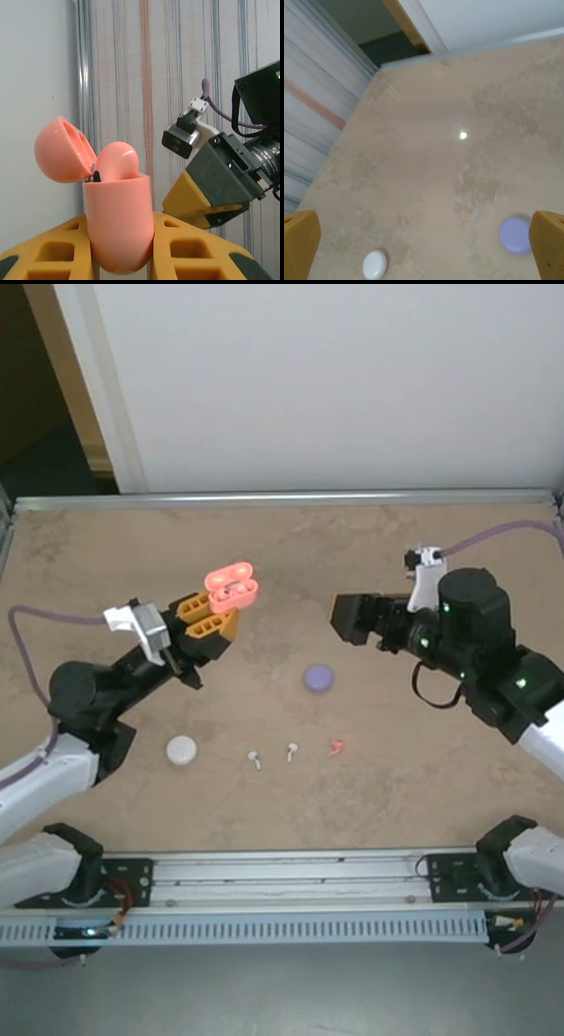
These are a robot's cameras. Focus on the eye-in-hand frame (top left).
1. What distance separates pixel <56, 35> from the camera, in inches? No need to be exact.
33 in
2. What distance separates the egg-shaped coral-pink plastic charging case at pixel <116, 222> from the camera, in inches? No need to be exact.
3 in
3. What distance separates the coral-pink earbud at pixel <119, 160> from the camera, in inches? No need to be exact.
3 in
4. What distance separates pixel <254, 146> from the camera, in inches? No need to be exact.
10 in
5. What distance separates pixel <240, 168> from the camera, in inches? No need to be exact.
8 in
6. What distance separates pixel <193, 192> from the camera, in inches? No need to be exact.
8 in
